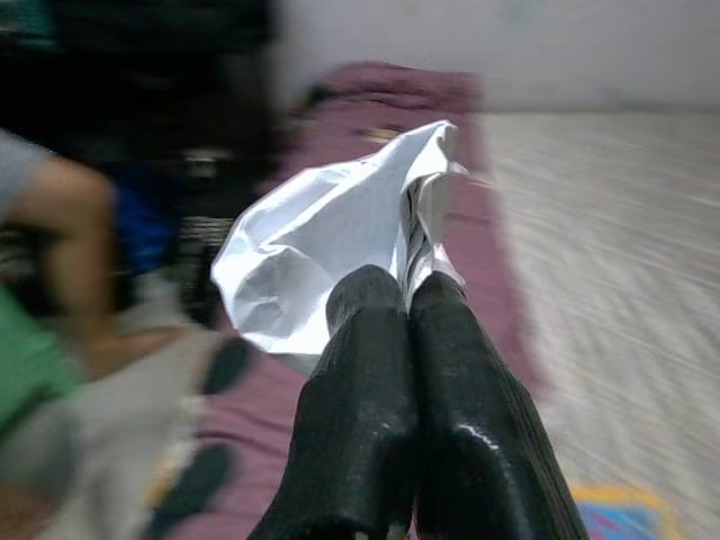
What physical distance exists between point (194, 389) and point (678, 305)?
61.8 cm

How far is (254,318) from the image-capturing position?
0.12 meters

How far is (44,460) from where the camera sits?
32.83 inches

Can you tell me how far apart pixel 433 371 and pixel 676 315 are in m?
0.66

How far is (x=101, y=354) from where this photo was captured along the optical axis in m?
0.91

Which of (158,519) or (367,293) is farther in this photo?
(158,519)

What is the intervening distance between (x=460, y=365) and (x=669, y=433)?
0.51m

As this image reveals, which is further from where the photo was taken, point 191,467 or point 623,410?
point 623,410

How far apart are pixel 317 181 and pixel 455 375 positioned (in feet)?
0.26

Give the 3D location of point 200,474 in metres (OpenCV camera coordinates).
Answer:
(-0.142, 0.184, 0.406)

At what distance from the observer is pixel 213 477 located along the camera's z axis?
39.9 centimetres

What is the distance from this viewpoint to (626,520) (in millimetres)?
371

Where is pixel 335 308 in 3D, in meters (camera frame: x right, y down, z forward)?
(-0.005, 0.008, 0.088)

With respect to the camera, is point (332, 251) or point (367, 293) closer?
point (367, 293)

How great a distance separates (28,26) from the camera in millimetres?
892

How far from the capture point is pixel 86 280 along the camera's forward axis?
877mm

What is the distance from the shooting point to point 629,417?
1.536ft
